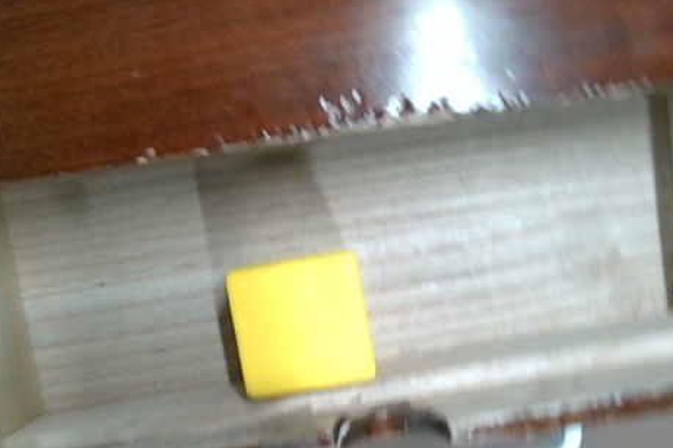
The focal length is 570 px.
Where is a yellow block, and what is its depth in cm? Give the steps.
Pixel: (298, 308)
Opposite edges: (236, 336), (367, 313)
Apparent size = √((367 − 236)² + (336 − 313)²) = 133 px
Actual size ≈ 4.9 cm
Distance from the camera = focal length × actual size ÷ apparent size = 570 × 4.9 ÷ 133 = 21.0 cm
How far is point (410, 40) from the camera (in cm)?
16.5
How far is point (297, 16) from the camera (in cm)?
16.5
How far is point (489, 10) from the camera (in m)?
0.165
